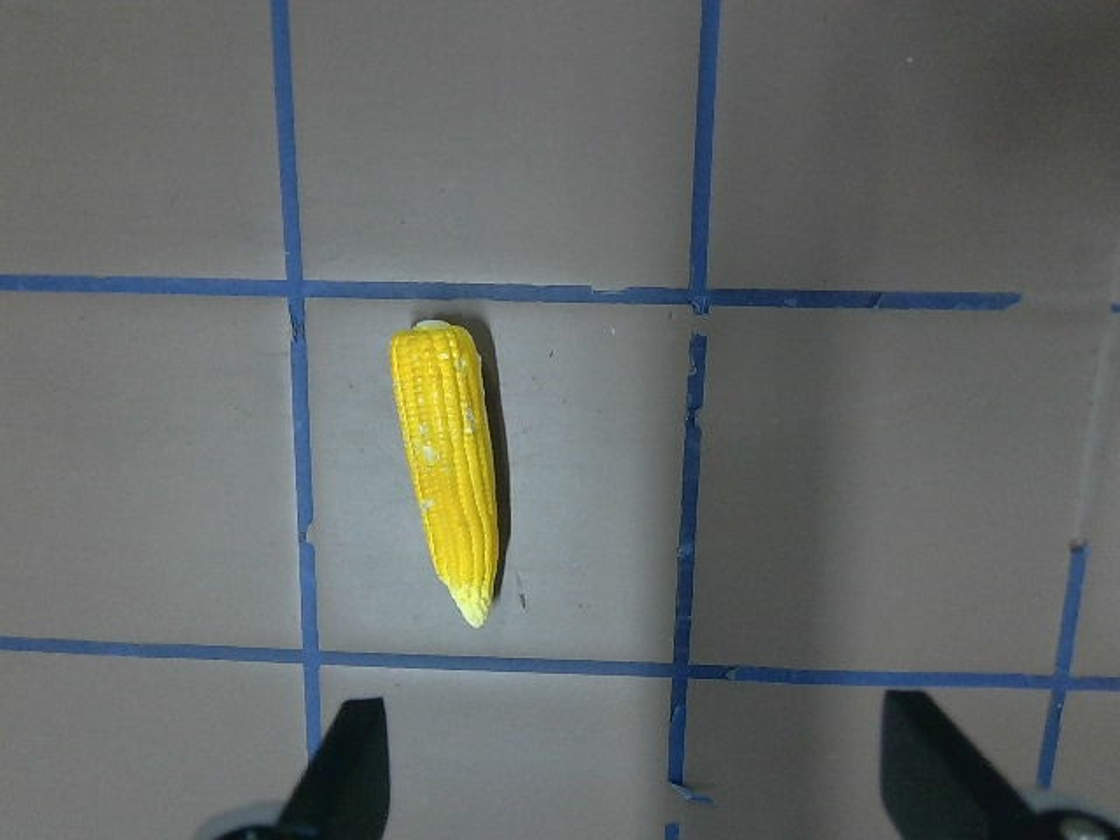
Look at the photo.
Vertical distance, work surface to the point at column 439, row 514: 2 inches
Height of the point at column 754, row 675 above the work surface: 0 inches
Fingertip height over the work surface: 13 inches
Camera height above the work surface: 19 inches
